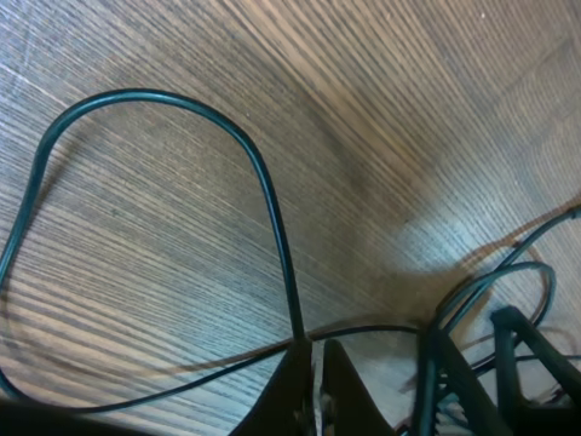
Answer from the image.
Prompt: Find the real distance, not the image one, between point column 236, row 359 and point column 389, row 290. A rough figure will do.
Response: Around 9 cm, point to point.

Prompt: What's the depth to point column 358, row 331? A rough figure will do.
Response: 22 cm, roughly.

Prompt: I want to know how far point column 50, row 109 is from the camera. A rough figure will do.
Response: Around 13 cm.

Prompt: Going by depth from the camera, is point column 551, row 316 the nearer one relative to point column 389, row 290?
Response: No.

